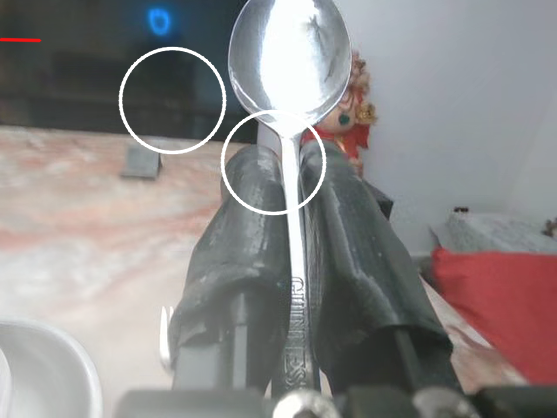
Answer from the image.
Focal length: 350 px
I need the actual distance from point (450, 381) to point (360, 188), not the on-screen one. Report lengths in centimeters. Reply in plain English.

Taking depth into account, point (450, 381) and point (360, 188) are 4.0 cm apart.

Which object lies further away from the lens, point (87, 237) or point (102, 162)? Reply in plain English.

Comparing point (102, 162) and point (87, 237), the more distant object is point (102, 162).

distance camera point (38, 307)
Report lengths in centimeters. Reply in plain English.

The distance from the camera to point (38, 307) is 27.5 cm.

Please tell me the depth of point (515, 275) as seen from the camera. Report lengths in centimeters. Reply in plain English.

The estimated depth of point (515, 275) from the camera is 82.8 cm.

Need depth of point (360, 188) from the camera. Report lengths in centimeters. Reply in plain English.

Point (360, 188) has a depth from the camera of 7.5 cm.

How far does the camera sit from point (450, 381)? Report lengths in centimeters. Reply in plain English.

The estimated depth of point (450, 381) from the camera is 6.3 cm.

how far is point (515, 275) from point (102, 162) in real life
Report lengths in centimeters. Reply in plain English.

The 3D distance between point (102, 162) and point (515, 275) comes to 93.8 cm.

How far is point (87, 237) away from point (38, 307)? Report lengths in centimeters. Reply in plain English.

Going straight from point (87, 237) to point (38, 307) covers 11.9 cm.

